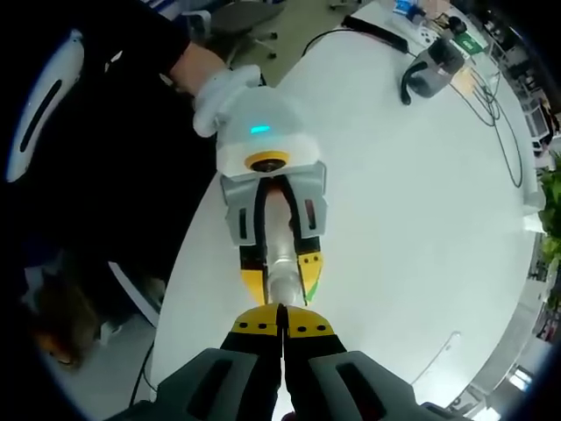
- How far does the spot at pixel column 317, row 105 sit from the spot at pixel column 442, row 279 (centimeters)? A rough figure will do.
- Best guess: 36 cm.
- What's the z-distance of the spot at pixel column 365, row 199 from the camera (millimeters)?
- 231 mm.
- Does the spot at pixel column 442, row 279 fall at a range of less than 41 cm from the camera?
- yes
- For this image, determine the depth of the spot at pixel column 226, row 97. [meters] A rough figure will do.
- About 0.09 m.
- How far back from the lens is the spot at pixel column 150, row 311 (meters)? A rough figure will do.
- About 0.28 m from the camera.
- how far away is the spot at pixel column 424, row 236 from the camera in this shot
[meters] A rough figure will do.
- Estimated at 0.23 m.
